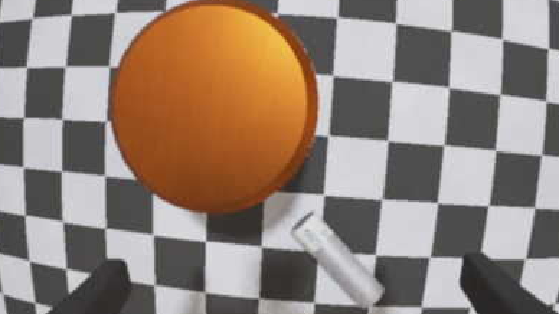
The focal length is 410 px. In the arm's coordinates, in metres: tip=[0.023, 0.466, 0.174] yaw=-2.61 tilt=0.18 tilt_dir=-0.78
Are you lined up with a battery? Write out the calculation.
Battery: at (337, 259)
Where the gripper would land: (304, 193)
Offset right in the image ≈ 0.020 m
Offset up in the image ≈ -0.036 m
Image right, in the arm's axes = (cos(yaw), sin(yaw)) = (cos(-2.61), sin(-2.61)) = (-0.862, -0.507)
Image up, in the arm's axes = (-sin(yaw), cos(yaw)) = (0.507, -0.862)
Move = offset right × image right + offset up × image up = 0.020 × (-0.862, -0.507) + (-0.036) × (0.507, -0.862) = (-0.035, 0.021) m
Target = tip + move = (0.023, 0.466) + (-0.035, 0.021) = (-0.012, 0.487) m
Length of the move = √((-0.035)² + 0.021²) = 0.041 m
Lined up (within 0.02 m)? 0.041 ≥ 0.02, so no
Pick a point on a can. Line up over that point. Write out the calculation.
Can: at (213, 105)
Where the gripper would land: (304, 193)
Offset right in the image ≈ -0.026 m
Offset up in the image ≈ 0.049 m
Image right, in the arm's axes = (cos(yaw), sin(yaw)) = (cos(-2.61), sin(-2.61)) = (-0.862, -0.507)
Image up, in the arm's axes = (-sin(yaw), cos(yaw)) = (0.507, -0.862)
Move = offset right × image right + offset up × image up = -0.026 × (-0.862, -0.507) + 0.049 × (0.507, -0.862) = (0.047, -0.029) m
Target = tip + move = (0.023, 0.466) + (0.047, -0.029) = (0.070, 0.437) m
Length of the move = √(0.047² + (-0.029)²) = 0.055 m
Lined up to begin with (within 0.02 m)? 0.055 ≥ 0.02, so no
